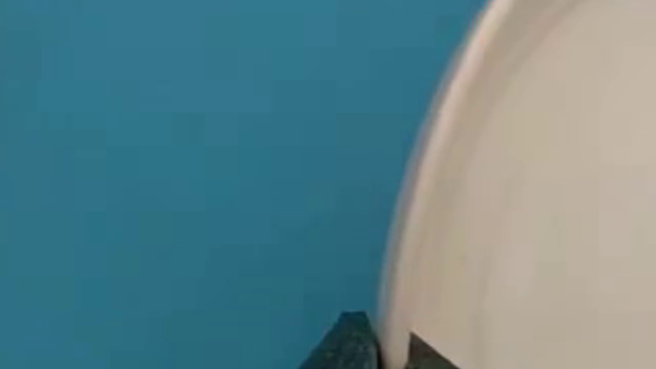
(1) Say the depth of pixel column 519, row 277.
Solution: About 0.133m.
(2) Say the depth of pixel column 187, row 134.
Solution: About 0.274m.
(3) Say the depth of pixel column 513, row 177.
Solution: About 0.132m.
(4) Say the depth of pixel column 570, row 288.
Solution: About 0.138m.
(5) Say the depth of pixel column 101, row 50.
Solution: About 0.283m.
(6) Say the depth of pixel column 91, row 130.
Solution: About 0.269m.
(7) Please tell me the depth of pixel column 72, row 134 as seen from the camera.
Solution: The depth is 0.267m.
